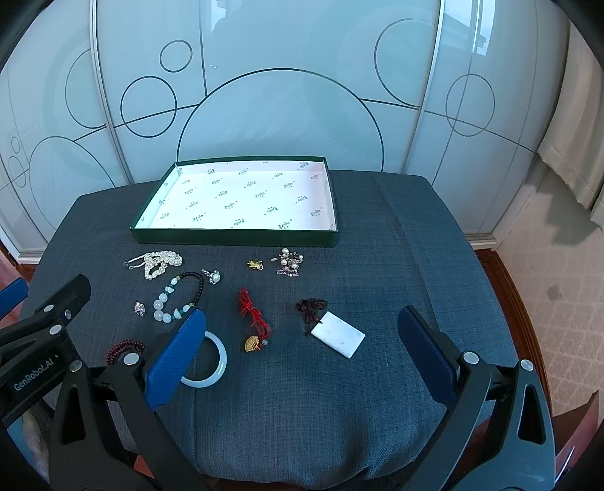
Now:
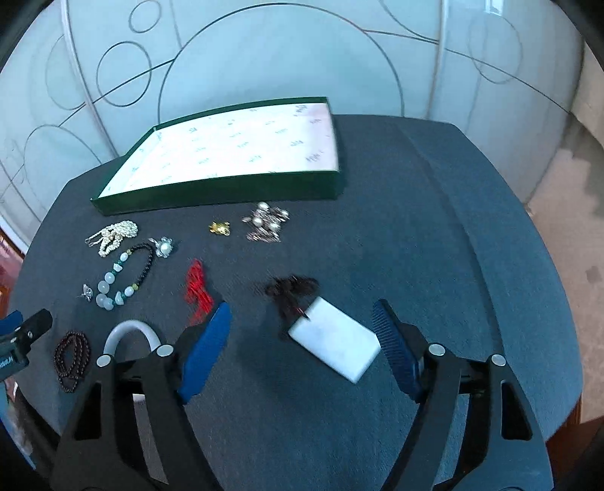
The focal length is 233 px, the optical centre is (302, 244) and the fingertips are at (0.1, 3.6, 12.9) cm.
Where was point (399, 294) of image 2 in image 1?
[375, 312]
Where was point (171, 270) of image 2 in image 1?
[219, 293]
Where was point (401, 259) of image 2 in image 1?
[377, 290]
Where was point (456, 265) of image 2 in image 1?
[413, 295]
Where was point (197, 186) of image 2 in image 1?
[234, 233]
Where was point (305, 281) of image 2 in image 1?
[318, 301]
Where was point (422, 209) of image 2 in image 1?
[392, 256]
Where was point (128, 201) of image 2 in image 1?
[169, 236]
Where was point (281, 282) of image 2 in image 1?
[305, 301]
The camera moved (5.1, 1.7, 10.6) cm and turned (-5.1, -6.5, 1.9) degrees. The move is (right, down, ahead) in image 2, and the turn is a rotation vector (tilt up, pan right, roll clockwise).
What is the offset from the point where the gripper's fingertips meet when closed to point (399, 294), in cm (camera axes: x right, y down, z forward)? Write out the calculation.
Match in image 1: (375, 312)
Lens distortion: small
Without the rotation = (375, 312) rotated by (5.1, 6.5, -1.9) degrees = (405, 289)
Disparity in x = 405 − 399 = 6 px, too small to triangulate
Depth by eye ≈ 16.2 cm
Right of the camera ≈ 7.3 cm
Down from the camera ≈ 3.8 cm
Offset = (right, down, depth) − fingertips = (7.3, 3.8, 16.2) − (0.1, 3.6, 12.9) = (7.2, 0.2, 3.3) cm
Between the fingers? no
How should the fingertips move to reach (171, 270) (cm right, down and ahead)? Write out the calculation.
Match in image 1: (219, 293)
Lens distortion: too large to triangulate
Depth by eye ≈ 18.7 cm
Right of the camera ≈ -11.9 cm
Down from the camera ≈ 2.4 cm
Offset = (right, down, depth) − fingertips = (-11.9, 2.4, 18.7) − (0.1, 3.6, 12.9) = (-12.0, -1.2, 5.8) cm
Between the fingers? no
